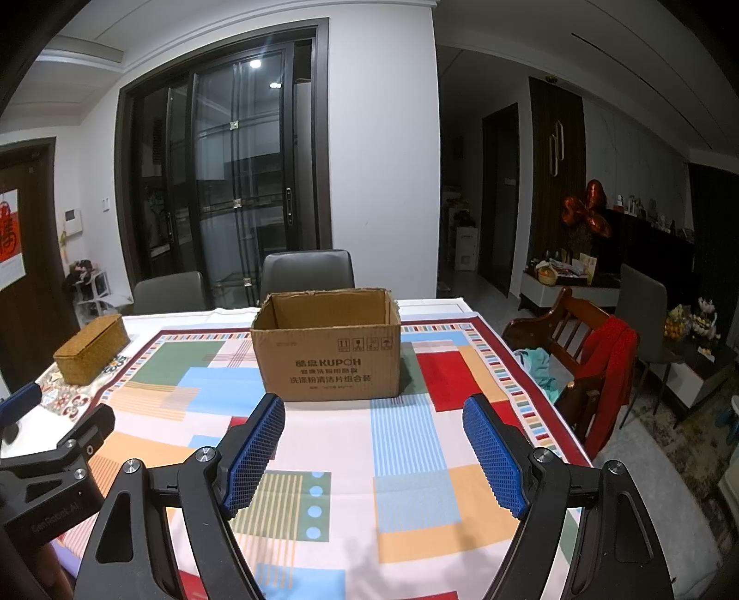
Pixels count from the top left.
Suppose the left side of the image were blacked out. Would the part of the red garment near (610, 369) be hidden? no
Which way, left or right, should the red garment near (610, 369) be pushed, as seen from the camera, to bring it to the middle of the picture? left
